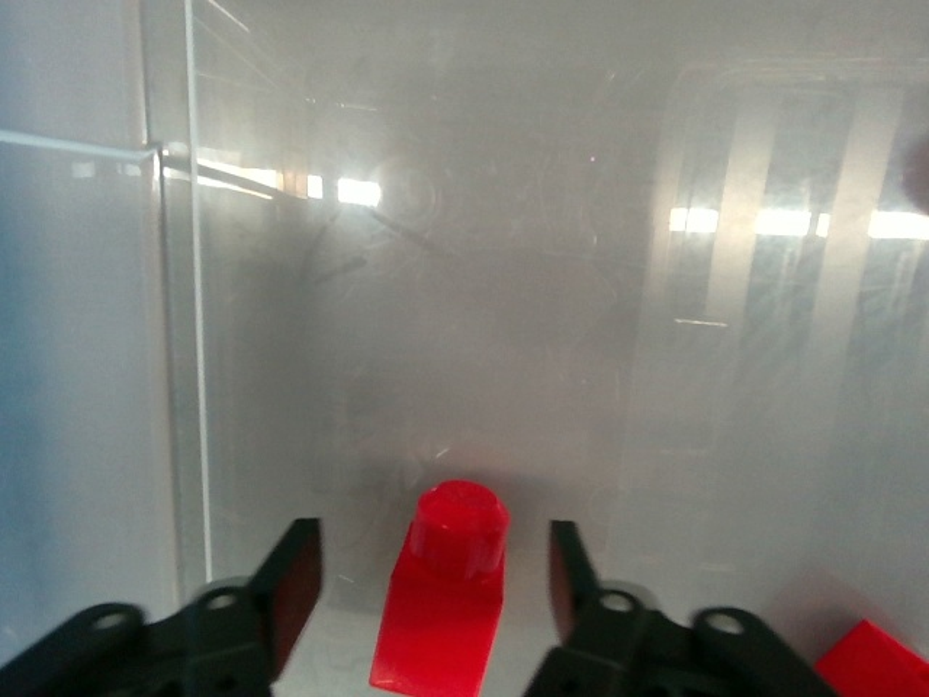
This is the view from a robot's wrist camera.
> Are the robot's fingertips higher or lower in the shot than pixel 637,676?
higher
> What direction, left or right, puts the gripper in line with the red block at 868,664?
right
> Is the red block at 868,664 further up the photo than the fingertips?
no
